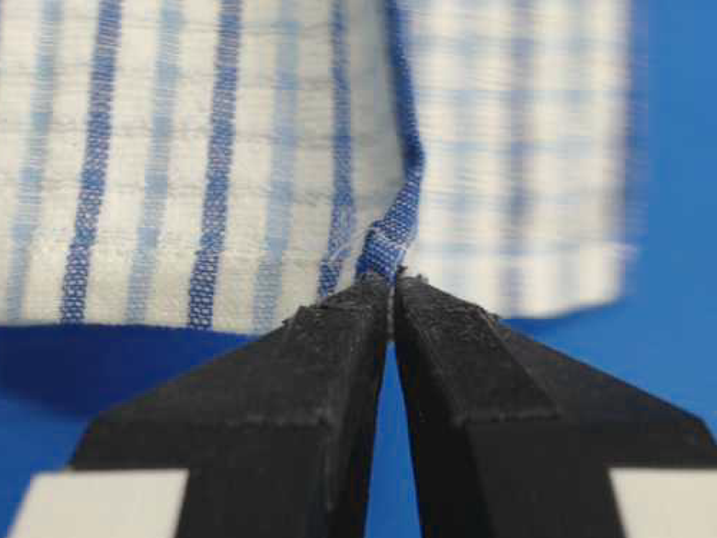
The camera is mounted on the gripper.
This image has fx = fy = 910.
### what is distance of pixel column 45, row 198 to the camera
Roughly 20.9 centimeters.

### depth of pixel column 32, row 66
The depth is 21.6 centimeters.

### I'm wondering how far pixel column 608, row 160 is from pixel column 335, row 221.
Straight line: 7.5 centimeters.

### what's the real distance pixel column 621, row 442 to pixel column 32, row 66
Around 18.3 centimeters, point to point.

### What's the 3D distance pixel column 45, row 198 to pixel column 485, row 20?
I get 11.7 centimeters.

